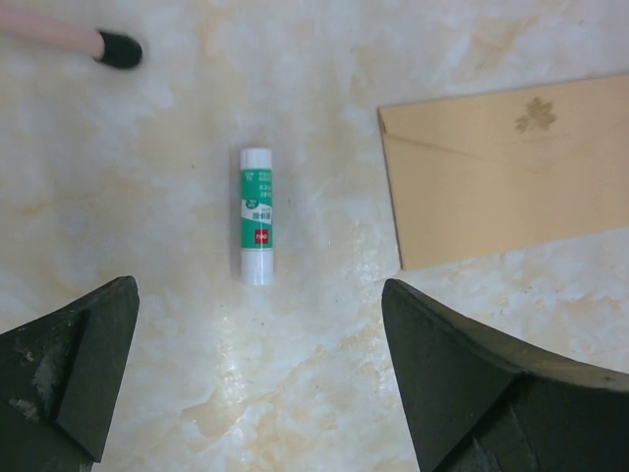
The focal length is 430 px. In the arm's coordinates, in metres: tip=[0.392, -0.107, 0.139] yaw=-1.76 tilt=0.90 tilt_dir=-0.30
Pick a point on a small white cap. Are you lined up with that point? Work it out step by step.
Small white cap: pixel (257, 260)
Where the gripper would land if lowered vertically: (229, 271)
Gap right in the image ≈ 0.015 m
Gap up in the image ≈ 0.008 m
Image right, in the arm's axes = (cos(yaw), sin(yaw)) = (cos(-1.76), sin(-1.76)) = (-0.188, -0.982)
Image up, in the arm's axes = (-sin(yaw), cos(yaw)) = (0.982, -0.188)
Move = gap right × image right + gap up × image up = 0.015 × (-0.188, -0.982) + 0.008 × (0.982, -0.188) = (0.005, -0.016) m
Goal = tip + move = (0.392, -0.107) + (0.005, -0.016) = (0.397, -0.123) m
Length of the move = √(0.005² + (-0.016)²) = 0.017 m
Lined up (within 0.02 m)? 0.017 < 0.02, so yes
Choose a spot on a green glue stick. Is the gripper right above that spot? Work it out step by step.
Green glue stick: pixel (257, 156)
Where the gripper would land if lowered vertically: (229, 271)
Gap right in the image ≈ 0.014 m
Gap up in the image ≈ 0.070 m
Image right, in the arm's axes = (cos(yaw), sin(yaw)) = (cos(-1.76), sin(-1.76)) = (-0.188, -0.982)
Image up, in the arm's axes = (-sin(yaw), cos(yaw)) = (0.982, -0.188)
Move = gap right × image right + gap up × image up = 0.014 × (-0.188, -0.982) + 0.070 × (0.982, -0.188) = (0.066, -0.027) m
Goal = tip + move = (0.392, -0.107) + (0.066, -0.027) = (0.458, -0.134) m
Length of the move = √(0.066² + (-0.027)²) = 0.071 m
Lined up (within 0.02 m)? 0.071 ≥ 0.02, so no
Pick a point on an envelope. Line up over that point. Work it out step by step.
Envelope: pixel (529, 167)
Where the gripper would land if lowered vertically: (229, 271)
Gap right in the image ≈ 0.212 m
Gap up in the image ≈ 0.072 m
Image right, in the arm's axes = (cos(yaw), sin(yaw)) = (cos(-1.76), sin(-1.76)) = (-0.188, -0.982)
Image up, in the arm's axes = (-sin(yaw), cos(yaw)) = (0.982, -0.188)
Move = gap right × image right + gap up × image up = 0.212 × (-0.188, -0.982) + 0.072 × (0.982, -0.188) = (0.031, -0.222) m
Goal = tip + move = (0.392, -0.107) + (0.031, -0.222) = (0.423, -0.329) m
Length of the move = √(0.031² + (-0.222)²) = 0.224 m
Lined up already (within 0.02 m)? 0.224 ≥ 0.02, so no
